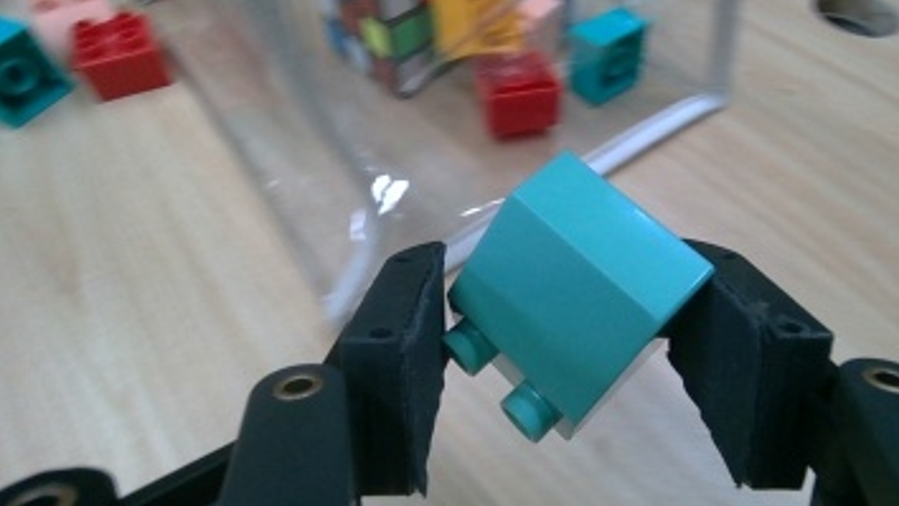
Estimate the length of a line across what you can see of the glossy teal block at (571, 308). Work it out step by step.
Real span ≈ 3.0 cm
Edge pixels: (486, 234), (631, 361)
Span in the image = √((631 − 486)² + (361 − 234)²) = 193 px
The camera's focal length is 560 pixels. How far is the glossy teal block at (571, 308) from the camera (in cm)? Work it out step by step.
Distance from the camera = focal length × real span ÷ span in the image = 560 × 3.0 ÷ 193 = 8.7 cm
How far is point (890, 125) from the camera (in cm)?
26.0
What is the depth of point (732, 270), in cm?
8.7
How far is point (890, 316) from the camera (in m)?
0.197
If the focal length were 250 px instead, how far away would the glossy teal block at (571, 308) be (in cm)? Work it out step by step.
Distance from the camera = focal length × real span ÷ span in the image = 250 × 3.0 ÷ 193 = 3.9 cm
